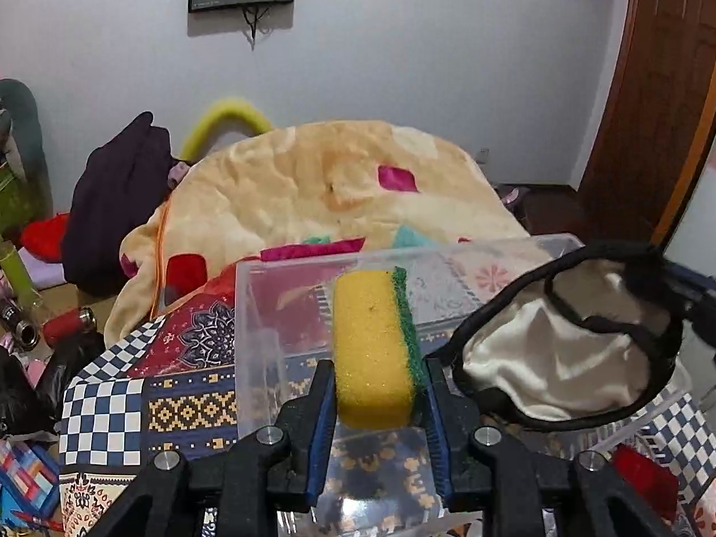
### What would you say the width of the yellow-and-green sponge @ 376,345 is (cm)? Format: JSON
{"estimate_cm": 2.9}

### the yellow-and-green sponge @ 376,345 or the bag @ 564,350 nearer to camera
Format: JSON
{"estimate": "yellow-and-green sponge"}

